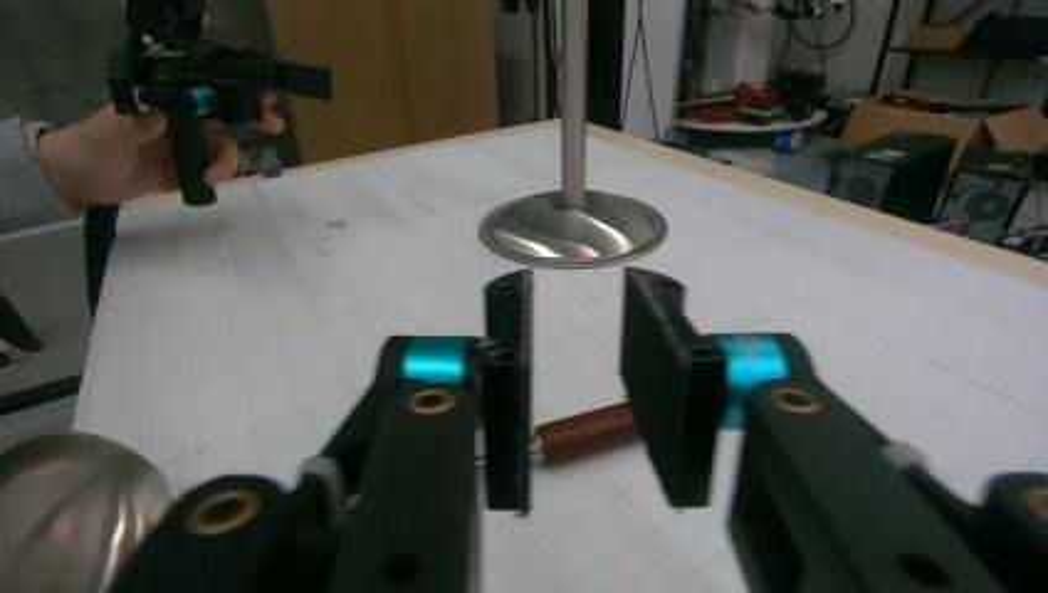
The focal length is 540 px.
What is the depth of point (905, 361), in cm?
26.5
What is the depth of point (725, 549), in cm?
18.2
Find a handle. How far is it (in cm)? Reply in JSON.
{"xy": [589, 433], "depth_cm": 21.4}
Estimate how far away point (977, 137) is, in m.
1.988
